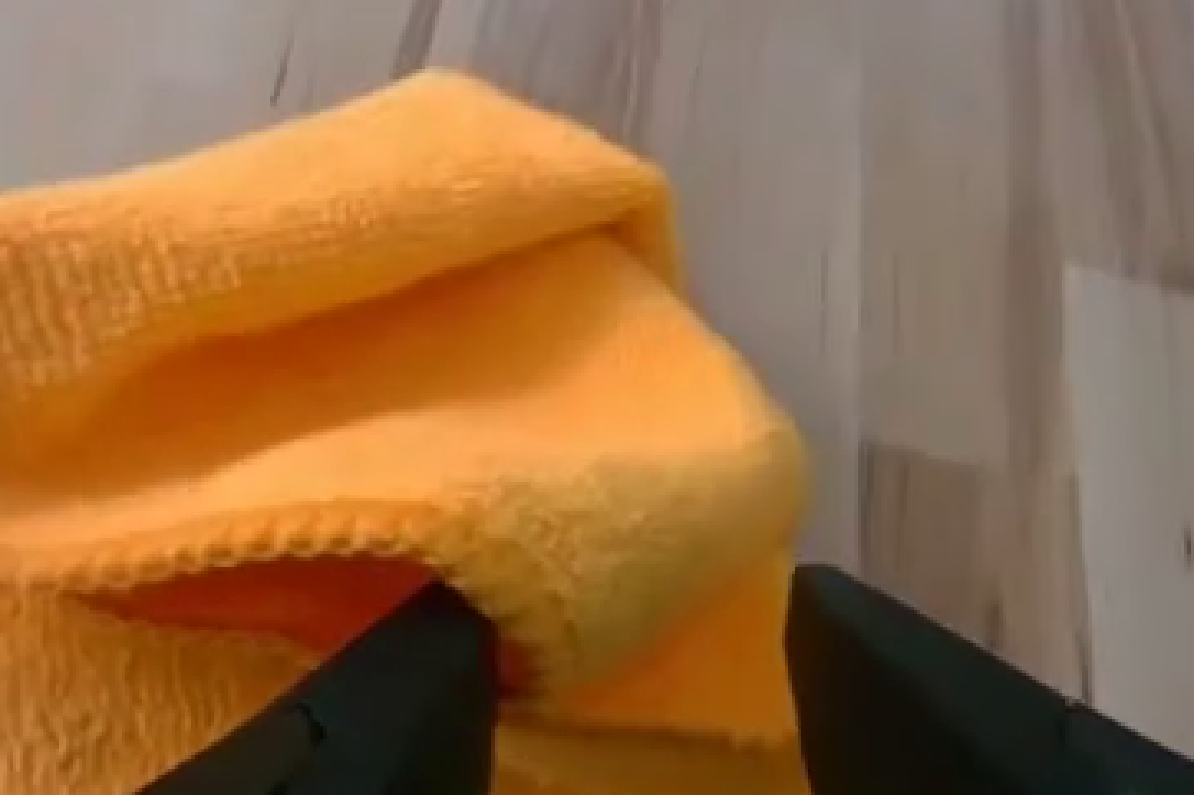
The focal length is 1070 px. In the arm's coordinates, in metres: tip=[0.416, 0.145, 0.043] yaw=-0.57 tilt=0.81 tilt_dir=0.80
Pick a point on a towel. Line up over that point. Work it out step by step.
Towel: at (298, 371)
Where the gripper would land: (662, 616)
Error right in the image ≈ -0.039 m
Error up in the image ≈ 0.029 m
Image right, in the arm's axes = (cos(yaw), sin(yaw)) = (cos(-0.57), sin(-0.57)) = (0.842, -0.540)
Image up, in the arm's axes = (-sin(yaw), cos(yaw)) = (0.540, 0.842)
Move = error right × image right + error up × image up = -0.039 × (0.842, -0.540) + 0.029 × (0.540, 0.842) = (-0.017, 0.045) m
New position = tip + move = (0.416, 0.145) + (-0.017, 0.045) = (0.399, 0.190) m
Distance to move = √((-0.017)² + 0.045²) = 0.048 m
Already lined up (within 0.02 m)? 0.048 ≥ 0.02, so no
